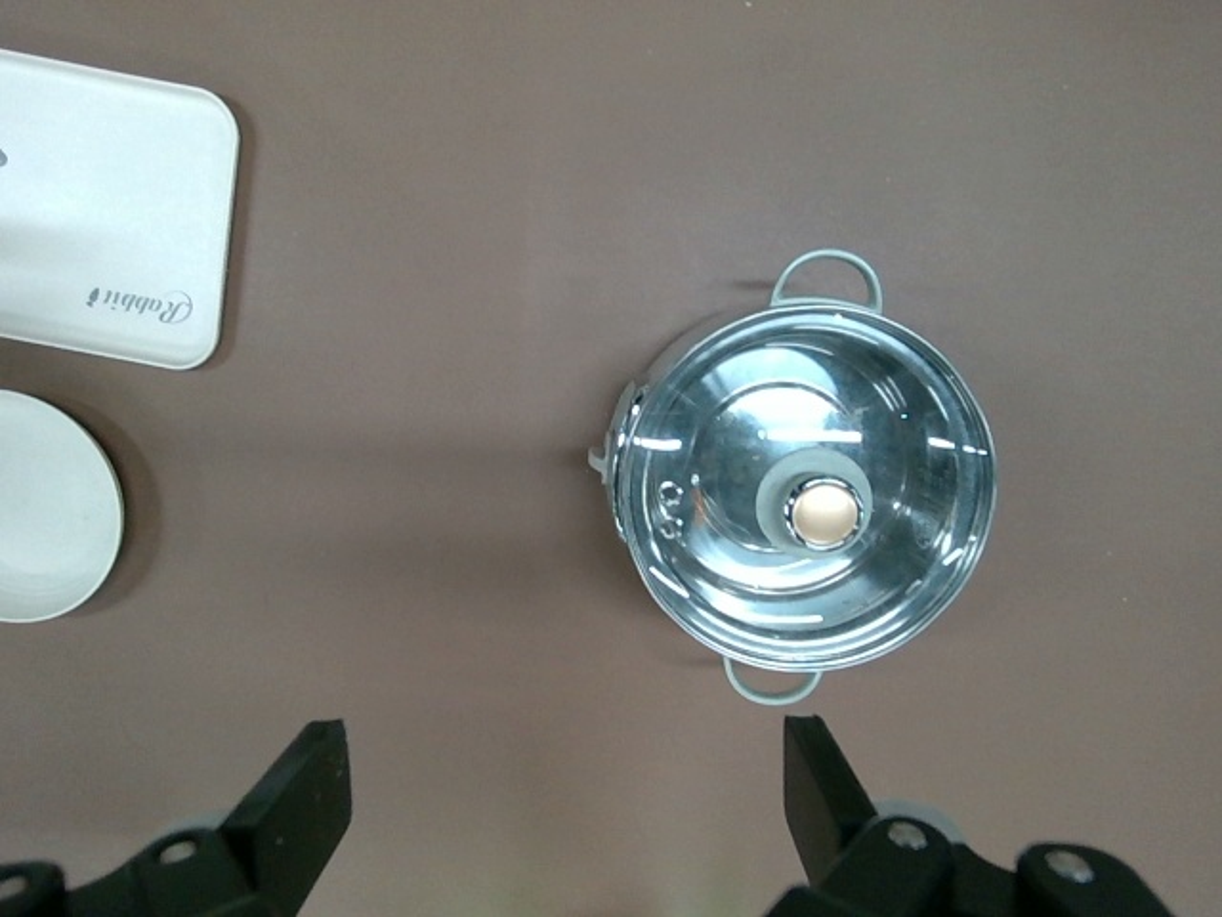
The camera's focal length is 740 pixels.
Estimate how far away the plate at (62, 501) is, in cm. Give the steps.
True size ≈ 17.2 cm
Opposite edges: (61, 413), (61, 614)
Apparent size = 614 − 413 = 201 px
Distance = focal length × true size / apparent size = 740 × 17.2 / 201 = 63.3 cm
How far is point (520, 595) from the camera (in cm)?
63.5
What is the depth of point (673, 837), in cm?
66.6
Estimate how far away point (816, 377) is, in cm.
56.3
